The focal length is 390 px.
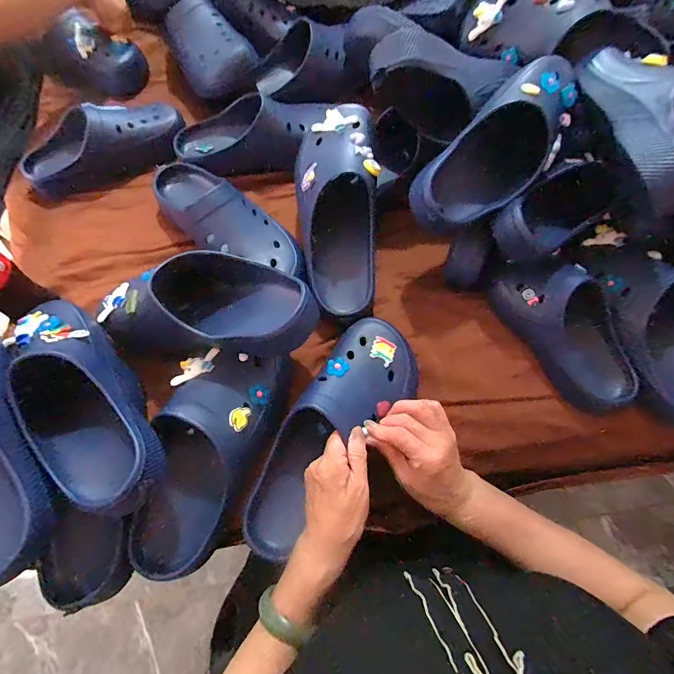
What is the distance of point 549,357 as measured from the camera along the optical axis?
1.608 feet

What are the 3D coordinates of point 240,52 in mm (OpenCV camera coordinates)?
(-163, -478, 654)

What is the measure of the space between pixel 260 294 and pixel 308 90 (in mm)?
494

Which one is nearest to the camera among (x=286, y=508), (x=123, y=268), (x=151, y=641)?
(x=286, y=508)

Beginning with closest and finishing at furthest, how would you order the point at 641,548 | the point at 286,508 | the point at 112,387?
1. the point at 112,387
2. the point at 286,508
3. the point at 641,548

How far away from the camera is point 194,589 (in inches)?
36.48

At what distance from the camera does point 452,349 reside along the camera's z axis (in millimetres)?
521

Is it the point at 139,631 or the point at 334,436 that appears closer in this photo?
the point at 334,436

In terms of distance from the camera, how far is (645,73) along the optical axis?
0.429 meters

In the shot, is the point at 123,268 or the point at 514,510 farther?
the point at 123,268

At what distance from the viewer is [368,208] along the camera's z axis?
0.492 m

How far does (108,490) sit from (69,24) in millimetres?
826

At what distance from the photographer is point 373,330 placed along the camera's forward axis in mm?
477

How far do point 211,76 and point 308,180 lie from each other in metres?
0.338

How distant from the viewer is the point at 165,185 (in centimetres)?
60.7

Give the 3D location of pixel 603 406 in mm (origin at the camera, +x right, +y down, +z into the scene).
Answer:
(322, 84, 469)

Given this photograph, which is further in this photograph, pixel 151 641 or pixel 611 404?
pixel 151 641

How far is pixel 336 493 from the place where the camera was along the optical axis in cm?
35.8

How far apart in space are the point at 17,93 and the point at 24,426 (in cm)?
74.3

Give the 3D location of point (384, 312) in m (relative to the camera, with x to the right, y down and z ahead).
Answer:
(0.066, -0.034, 0.542)

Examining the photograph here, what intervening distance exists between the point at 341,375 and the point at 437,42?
0.425 meters

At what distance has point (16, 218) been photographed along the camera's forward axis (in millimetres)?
619

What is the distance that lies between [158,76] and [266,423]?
860 millimetres
